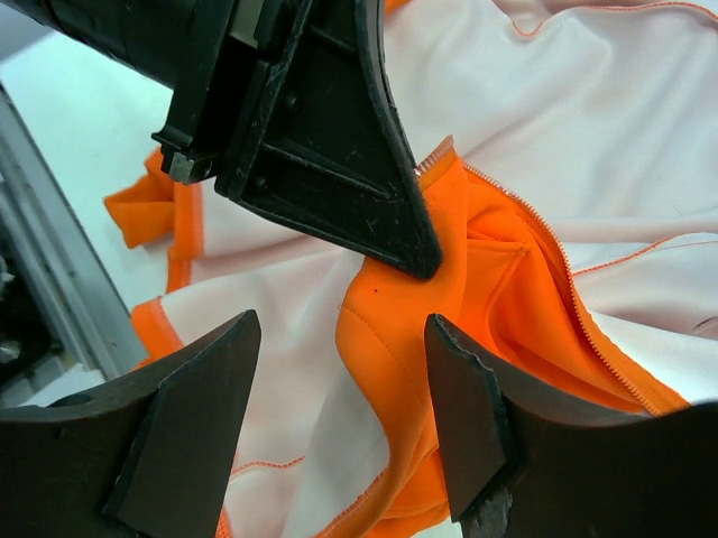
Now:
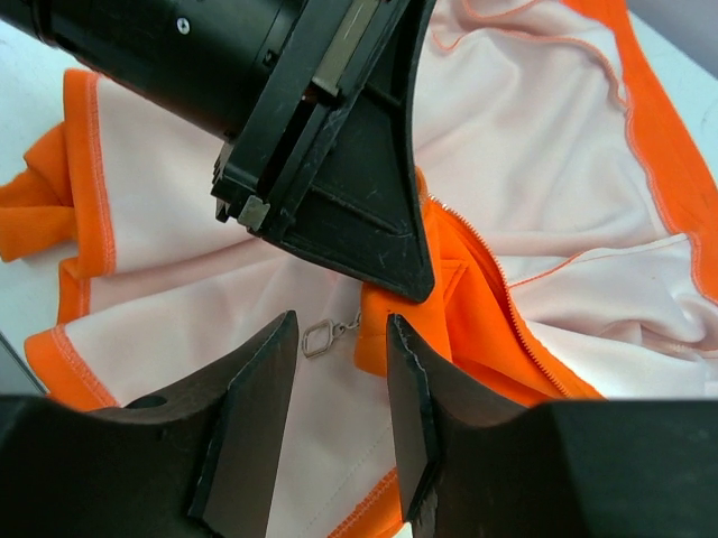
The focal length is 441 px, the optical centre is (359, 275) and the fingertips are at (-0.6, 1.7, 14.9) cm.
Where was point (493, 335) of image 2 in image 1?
[552, 326]
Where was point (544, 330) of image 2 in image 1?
[617, 324]
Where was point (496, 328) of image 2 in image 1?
[557, 321]
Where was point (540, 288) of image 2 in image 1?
[614, 277]
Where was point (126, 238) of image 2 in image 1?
[215, 227]
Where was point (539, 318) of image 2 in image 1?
[611, 311]
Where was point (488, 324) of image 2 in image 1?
[549, 316]
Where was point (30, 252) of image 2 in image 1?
[147, 240]
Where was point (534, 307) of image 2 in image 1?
[606, 298]
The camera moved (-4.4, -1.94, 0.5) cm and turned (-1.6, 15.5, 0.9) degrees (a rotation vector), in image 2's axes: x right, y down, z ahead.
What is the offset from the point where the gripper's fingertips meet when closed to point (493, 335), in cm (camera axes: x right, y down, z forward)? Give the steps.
Same point in image 1: (552, 326)
Lens distortion: small
Corrected for the turn = (552, 326) rotated by (1.6, -15.5, -0.9) degrees = (422, 308)
Shift in x = 422 − 493 = -71 px
Pixels from centre = 422 − 359 = 63 px
Depth = (focal length × move right − pixels from centre × move ahead) ÷ shift = (441 × (-4.4) − 63 × 0.5) ÷ (-71) = (-1940.4 − 31.5) ÷ (-71) = -1971.9 ÷ (-71) = 27.8 cm
Right of the camera = (x − centre x) × depth ÷ focal length = (493 − 359) × 27.8 ÷ 441 = 8.4 cm
Down from the camera = (y − centre y) × depth ÷ focal length = (335 − 275) × 27.8 ÷ 441 = 3.8 cm
Offset = (right, down, depth) − fingertips = (8.4, 3.8, 27.8) − (-0.6, 1.7, 14.9) = (9.0, 2.1, 12.9) cm
Between the fingers? no
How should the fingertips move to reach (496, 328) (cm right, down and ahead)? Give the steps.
Same point in image 1: (557, 321)
Lens distortion: small
Corrected for the turn = (557, 321) rotated by (1.6, -15.5, -0.9) degrees = (427, 303)
Shift in x = 427 − 496 = -69 px
Pixels from centre = 427 − 359 = 68 px
Depth = (focal length × move right − pixels from centre × move ahead) ÷ shift = (441 × (-4.4) − 68 × 0.5) ÷ (-69) = (-1940.4 − 34) ÷ (-69) = -1974.4 ÷ (-69) = 28.6 cm
Right of the camera = (x − centre x) × depth ÷ focal length = (496 − 359) × 28.6 ÷ 441 = 8.9 cm
Down from the camera = (y − centre y) × depth ÷ focal length = (328 − 275) × 28.6 ÷ 441 = 3.4 cm
Offset = (right, down, depth) − fingertips = (8.9, 3.4, 28.6) − (-0.6, 1.7, 14.9) = (9.5, 1.7, 13.7) cm
Between the fingers? no
